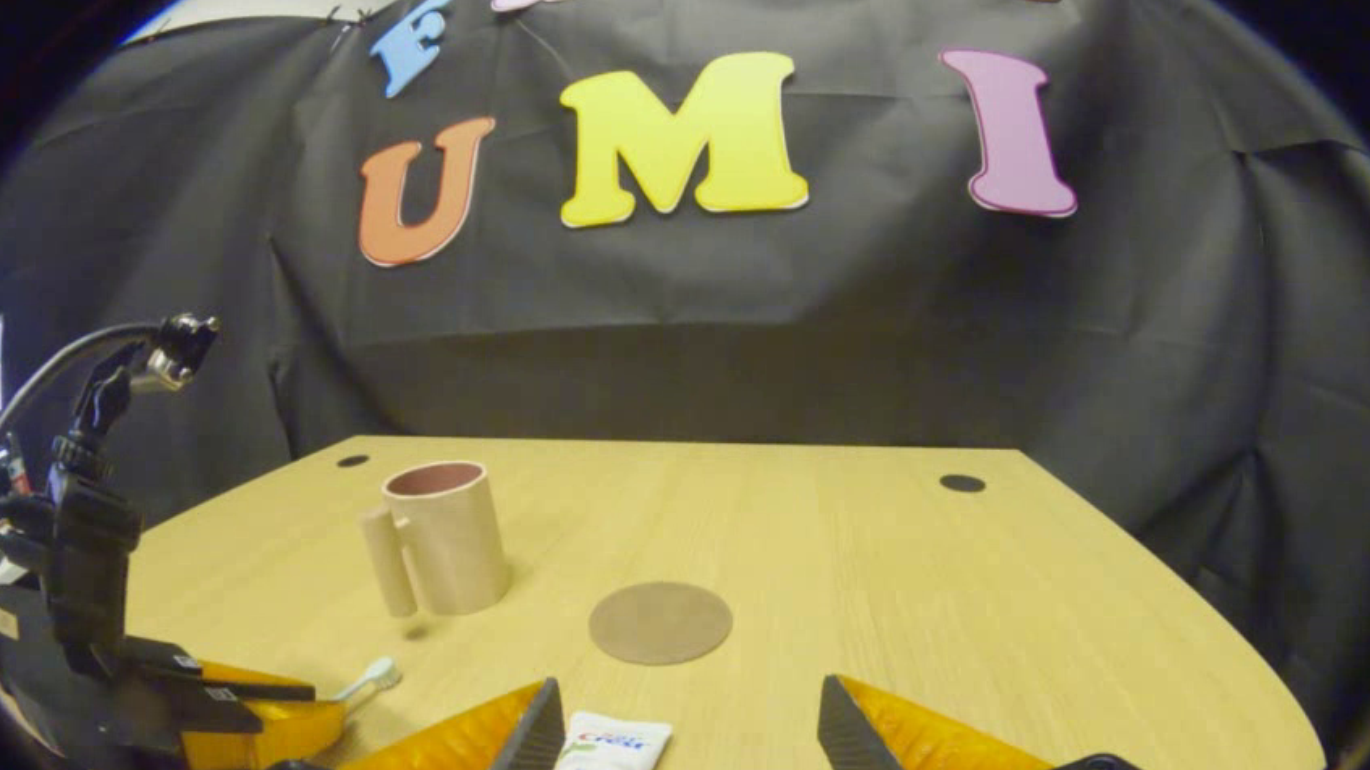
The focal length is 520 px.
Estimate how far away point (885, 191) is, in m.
0.532
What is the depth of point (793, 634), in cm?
31.2
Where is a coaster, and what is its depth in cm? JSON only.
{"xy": [659, 623], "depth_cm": 33.1}
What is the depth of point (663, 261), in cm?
65.5
